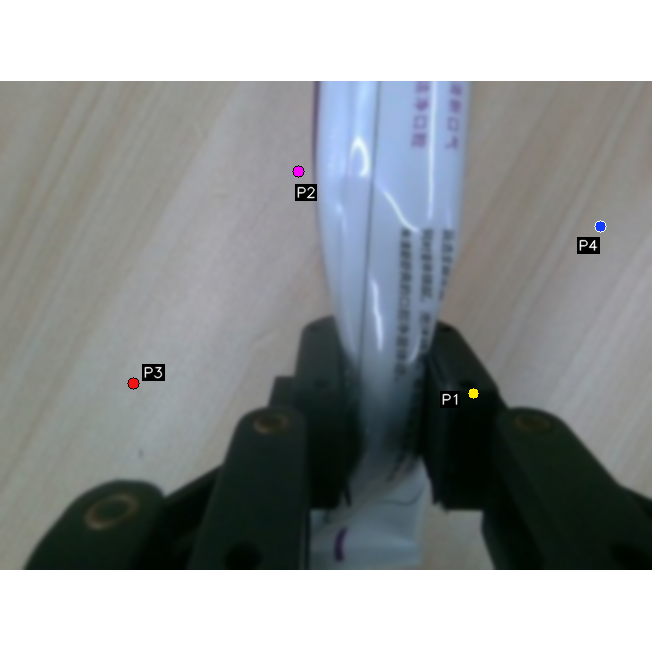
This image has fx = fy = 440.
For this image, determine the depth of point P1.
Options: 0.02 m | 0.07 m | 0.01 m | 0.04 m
0.07 m
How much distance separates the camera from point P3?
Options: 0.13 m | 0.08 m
0.13 m
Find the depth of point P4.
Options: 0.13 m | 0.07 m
0.13 m
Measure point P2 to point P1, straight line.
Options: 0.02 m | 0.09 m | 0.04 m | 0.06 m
0.09 m
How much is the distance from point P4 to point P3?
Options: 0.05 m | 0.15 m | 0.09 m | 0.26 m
0.15 m
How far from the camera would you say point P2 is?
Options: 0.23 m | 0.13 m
0.13 m
